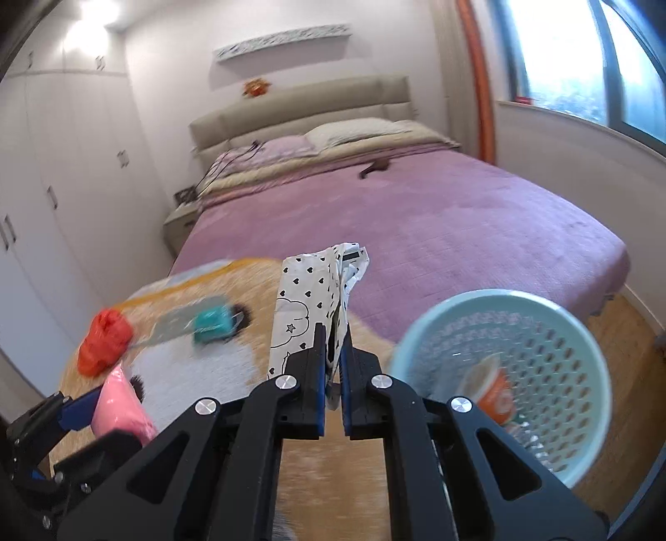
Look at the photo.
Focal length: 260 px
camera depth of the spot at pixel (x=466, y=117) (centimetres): 174.3
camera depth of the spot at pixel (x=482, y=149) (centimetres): 176.6
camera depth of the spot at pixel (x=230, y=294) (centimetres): 33.7
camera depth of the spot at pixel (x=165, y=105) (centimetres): 153.3
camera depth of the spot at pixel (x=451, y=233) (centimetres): 70.8
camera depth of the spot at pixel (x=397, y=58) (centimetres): 170.4
